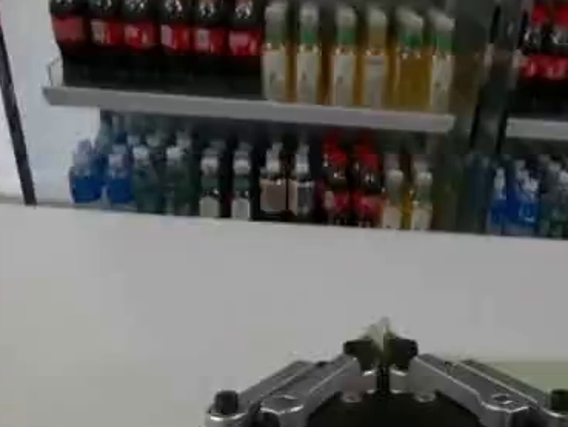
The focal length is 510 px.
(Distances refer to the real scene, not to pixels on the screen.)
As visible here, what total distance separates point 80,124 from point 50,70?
48.2 centimetres

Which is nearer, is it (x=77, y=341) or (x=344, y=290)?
(x=77, y=341)

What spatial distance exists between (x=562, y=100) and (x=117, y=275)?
108.8 cm

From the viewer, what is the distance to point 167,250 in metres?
0.421

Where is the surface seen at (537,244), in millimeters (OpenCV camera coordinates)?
(234, 28, 443)

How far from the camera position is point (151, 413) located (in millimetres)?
273

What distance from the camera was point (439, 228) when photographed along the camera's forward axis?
3.999ft

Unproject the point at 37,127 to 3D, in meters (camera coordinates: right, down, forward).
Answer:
(-0.742, -0.261, 1.651)

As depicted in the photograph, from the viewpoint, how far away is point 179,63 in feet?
3.672

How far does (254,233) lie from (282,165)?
2.530 feet

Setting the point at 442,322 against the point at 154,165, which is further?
the point at 154,165

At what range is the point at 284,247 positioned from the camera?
42.8 cm

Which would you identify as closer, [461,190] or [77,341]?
[77,341]

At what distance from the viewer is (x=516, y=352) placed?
1.028 feet

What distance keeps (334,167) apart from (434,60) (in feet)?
1.060

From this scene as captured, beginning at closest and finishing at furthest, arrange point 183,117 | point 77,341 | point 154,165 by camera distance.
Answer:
point 77,341 < point 154,165 < point 183,117

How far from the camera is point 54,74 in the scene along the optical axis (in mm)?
1146

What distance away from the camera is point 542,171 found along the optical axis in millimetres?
1223

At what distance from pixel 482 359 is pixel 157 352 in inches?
7.90

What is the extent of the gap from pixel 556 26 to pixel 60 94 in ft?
3.515

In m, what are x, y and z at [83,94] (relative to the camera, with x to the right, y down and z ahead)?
(-0.412, -0.247, 1.122)

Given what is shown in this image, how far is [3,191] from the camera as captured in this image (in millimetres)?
1923

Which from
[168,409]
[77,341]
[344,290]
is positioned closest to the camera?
[168,409]
